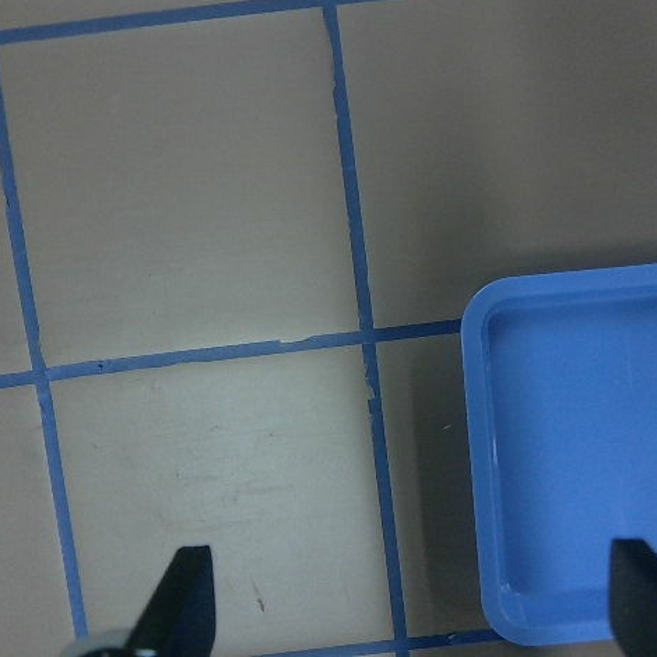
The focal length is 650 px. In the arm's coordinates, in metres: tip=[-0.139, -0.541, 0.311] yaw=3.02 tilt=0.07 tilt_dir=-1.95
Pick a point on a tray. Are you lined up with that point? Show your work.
Tray: at (586, 362)
Going straight down, the gripper lands at: (369, 383)
Offset right in the picture ≈ 0.160 m
Offset up in the picture ≈ 0.011 m
Picture right, in the arm's axes = (cos(yaw), sin(yaw)) = (cos(3.02), sin(3.02)) = (-0.993, 0.121)
Picture up, in the arm's axes = (-sin(yaw), cos(yaw)) = (-0.121, -0.993)
Move = offset right × picture right + offset up × picture up = 0.160 × (-0.993, 0.121) + 0.011 × (-0.121, -0.993) = (-0.160, 0.008) m
Target = tip + move = (-0.139, -0.541) + (-0.160, 0.008) = (-0.299, -0.533) m
Length of the move = √((-0.160)² + 0.008²) = 0.160 m
Lined up (within 0.02 m)? 0.160 ≥ 0.02, so no
